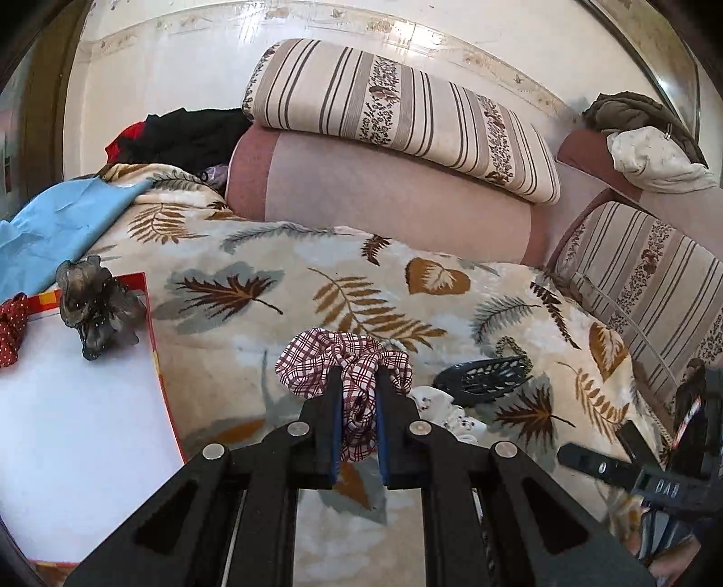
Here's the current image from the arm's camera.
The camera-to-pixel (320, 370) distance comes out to 13.3 centimetres.
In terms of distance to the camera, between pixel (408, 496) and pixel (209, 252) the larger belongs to pixel (209, 252).
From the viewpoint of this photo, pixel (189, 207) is 43.1 centimetres away.
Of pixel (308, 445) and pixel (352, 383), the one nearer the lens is pixel (308, 445).
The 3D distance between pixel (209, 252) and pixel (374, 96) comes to 40.6 centimetres.
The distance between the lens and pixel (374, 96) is 42.1 centimetres.
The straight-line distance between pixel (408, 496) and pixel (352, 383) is 12.7 centimetres.
